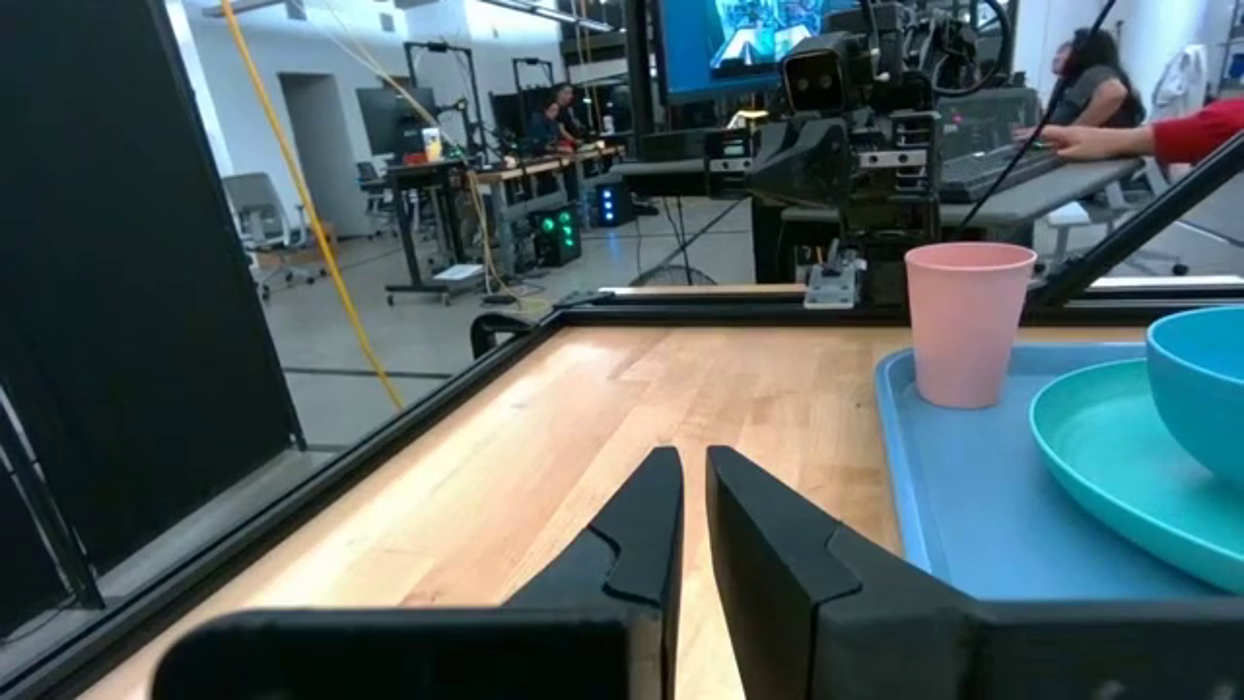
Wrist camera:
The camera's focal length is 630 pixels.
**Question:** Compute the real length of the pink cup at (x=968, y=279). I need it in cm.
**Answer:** 12.3 cm.

